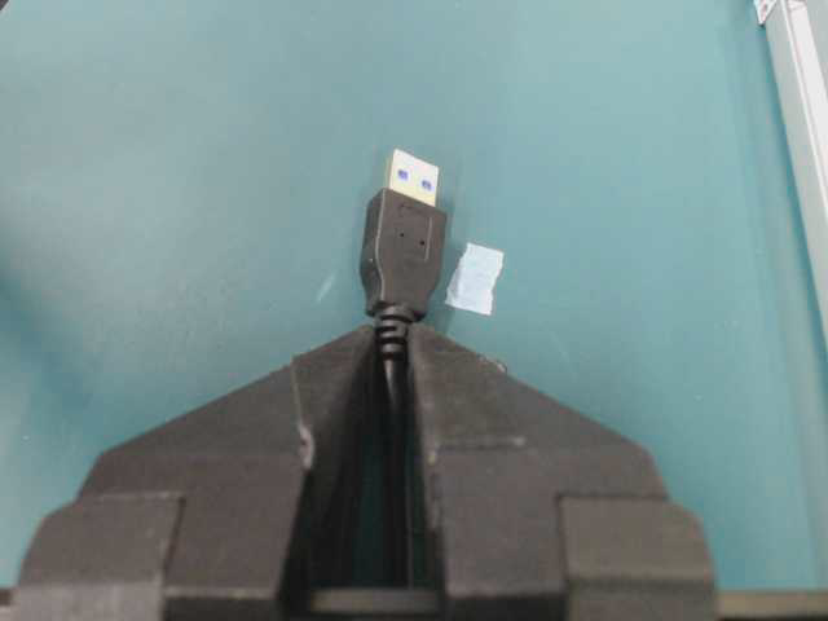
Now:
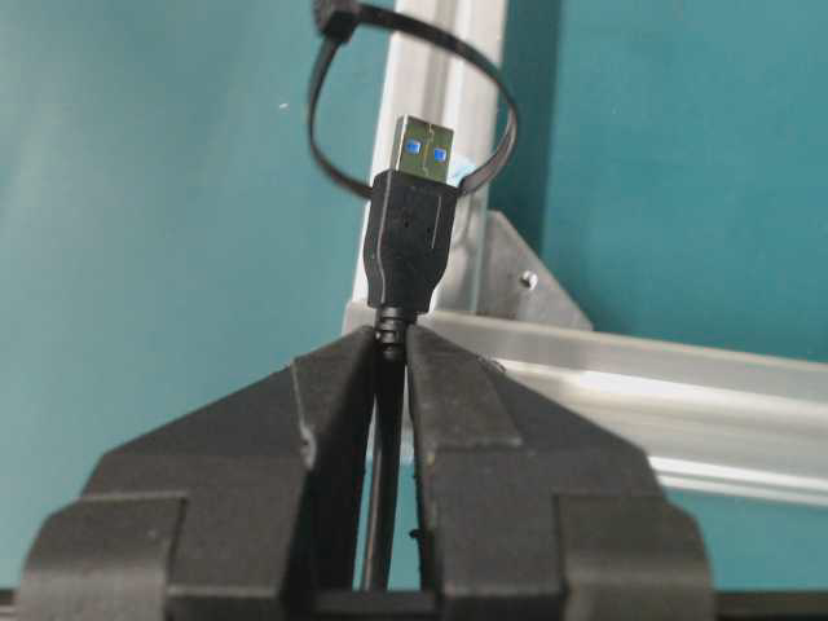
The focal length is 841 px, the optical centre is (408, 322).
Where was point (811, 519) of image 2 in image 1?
out of view
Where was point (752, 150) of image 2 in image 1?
out of view
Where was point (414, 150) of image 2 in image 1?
moved
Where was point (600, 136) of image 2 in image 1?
out of view
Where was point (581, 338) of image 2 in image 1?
out of view
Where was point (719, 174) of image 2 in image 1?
out of view
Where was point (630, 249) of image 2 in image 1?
out of view
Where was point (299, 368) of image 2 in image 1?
on the gripper
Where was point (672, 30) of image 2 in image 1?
out of view
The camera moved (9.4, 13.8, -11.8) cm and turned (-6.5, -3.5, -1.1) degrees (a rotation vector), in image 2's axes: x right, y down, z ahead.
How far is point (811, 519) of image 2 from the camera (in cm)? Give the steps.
Match in image 1: out of view, so can't triangulate
Estimated depth ≈ 21.6 cm
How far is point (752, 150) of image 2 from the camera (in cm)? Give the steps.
Match in image 1: out of view, so can't triangulate
Estimated depth ≈ 25.0 cm
